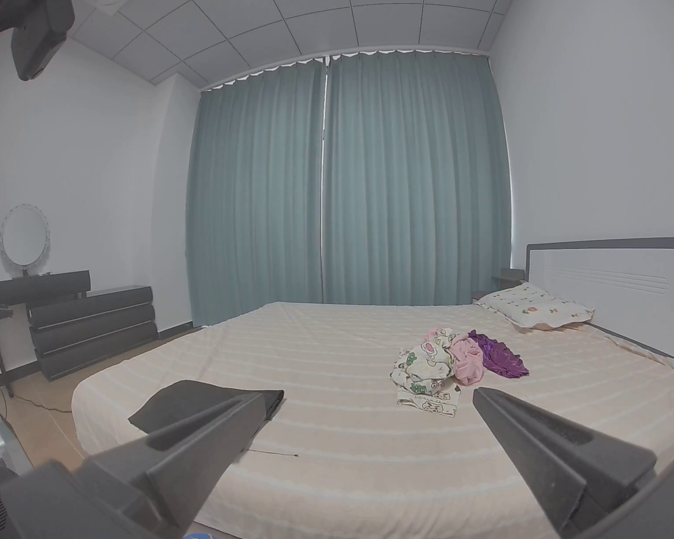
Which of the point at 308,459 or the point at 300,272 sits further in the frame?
the point at 300,272

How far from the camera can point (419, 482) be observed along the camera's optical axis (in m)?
0.259

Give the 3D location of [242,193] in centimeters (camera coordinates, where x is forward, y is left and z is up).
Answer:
(221.0, 96.8, 76.7)

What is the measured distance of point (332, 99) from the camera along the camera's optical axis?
1.924 m

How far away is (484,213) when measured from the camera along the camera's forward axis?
66.99 inches

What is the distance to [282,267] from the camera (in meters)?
2.167

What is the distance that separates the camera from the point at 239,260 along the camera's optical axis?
2275mm

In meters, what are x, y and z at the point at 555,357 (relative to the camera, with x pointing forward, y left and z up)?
(0.548, -0.756, -0.303)

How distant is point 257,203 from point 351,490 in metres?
2.300

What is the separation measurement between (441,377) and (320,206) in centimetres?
178.2

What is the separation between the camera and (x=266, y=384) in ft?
1.959

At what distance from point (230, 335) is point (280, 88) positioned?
2.422 meters

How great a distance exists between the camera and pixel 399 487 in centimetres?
25.6

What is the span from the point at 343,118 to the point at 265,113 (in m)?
0.845

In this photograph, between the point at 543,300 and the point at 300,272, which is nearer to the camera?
the point at 543,300

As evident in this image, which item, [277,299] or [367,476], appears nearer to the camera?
[367,476]

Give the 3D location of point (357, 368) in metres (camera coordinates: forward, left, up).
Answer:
(0.686, -0.062, -0.314)

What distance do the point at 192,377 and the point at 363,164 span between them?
192.0 cm

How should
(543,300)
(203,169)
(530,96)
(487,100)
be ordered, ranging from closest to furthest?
(543,300) < (530,96) < (487,100) < (203,169)

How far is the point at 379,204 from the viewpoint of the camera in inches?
74.96

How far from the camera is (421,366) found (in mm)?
527

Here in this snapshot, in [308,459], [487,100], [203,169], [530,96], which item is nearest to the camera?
[308,459]

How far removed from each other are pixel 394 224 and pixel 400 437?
171.7 centimetres
